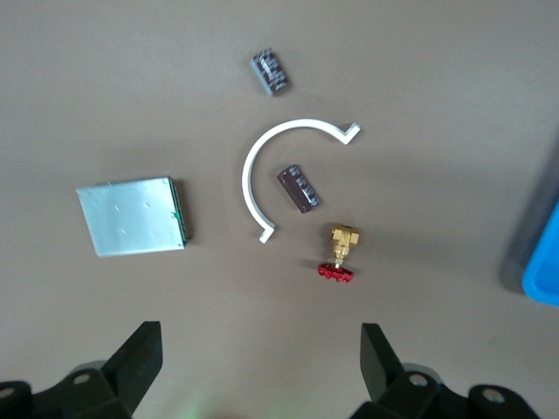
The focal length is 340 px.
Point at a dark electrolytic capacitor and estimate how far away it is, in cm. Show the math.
Position in the image: (292, 178)
Endpoints: (285, 168), (312, 209)
Size in pixels = √((312 - 285)² + (209 - 168)²) = 49 px
Real size ≈ 6.5 cm
Depth = focal length × real size / size in pixels = 340 × 6.5 / 49 = 45.1 cm
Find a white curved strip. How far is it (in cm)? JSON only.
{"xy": [344, 137], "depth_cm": 42.1}
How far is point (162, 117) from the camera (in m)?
0.451
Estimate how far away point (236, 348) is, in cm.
55.3
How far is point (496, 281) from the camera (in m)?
0.488
